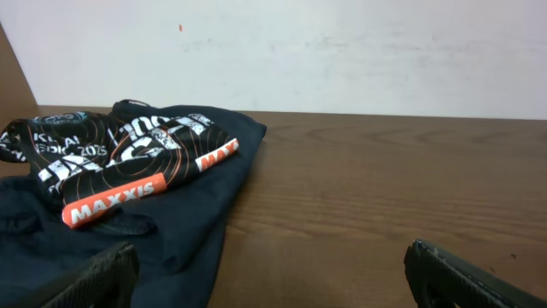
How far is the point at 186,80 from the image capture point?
0.59m

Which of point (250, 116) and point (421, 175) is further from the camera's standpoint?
point (250, 116)

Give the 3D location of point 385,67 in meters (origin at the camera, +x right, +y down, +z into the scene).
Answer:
(0.219, -0.169, 0.555)

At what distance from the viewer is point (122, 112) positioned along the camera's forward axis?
383 mm

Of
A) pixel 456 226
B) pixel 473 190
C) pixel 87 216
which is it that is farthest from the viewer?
pixel 473 190

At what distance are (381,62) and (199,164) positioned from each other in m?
0.43

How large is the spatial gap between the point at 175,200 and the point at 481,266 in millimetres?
312

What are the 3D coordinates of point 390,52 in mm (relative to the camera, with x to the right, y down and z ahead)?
(223, -192, 539)

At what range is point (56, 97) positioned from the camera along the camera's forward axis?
0.63 meters

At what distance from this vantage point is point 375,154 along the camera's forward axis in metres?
0.47

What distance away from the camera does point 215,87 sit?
1.950 feet

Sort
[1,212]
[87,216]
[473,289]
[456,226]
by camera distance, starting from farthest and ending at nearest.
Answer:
[456,226] > [1,212] > [87,216] > [473,289]

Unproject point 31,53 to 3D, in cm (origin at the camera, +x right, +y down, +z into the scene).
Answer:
(-49.7, -20.6, 57.7)

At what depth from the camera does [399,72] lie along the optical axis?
558 millimetres

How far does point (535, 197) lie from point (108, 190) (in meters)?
0.52

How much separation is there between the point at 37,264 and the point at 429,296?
0.947 ft

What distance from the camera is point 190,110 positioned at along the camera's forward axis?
411 millimetres

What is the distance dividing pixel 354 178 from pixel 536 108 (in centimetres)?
48.9

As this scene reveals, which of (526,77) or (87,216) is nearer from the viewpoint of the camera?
(87,216)

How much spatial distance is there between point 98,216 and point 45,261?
0.183 ft

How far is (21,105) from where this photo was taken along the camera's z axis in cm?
60.4

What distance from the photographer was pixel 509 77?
55.6 cm

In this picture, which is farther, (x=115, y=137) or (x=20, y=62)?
(x=20, y=62)
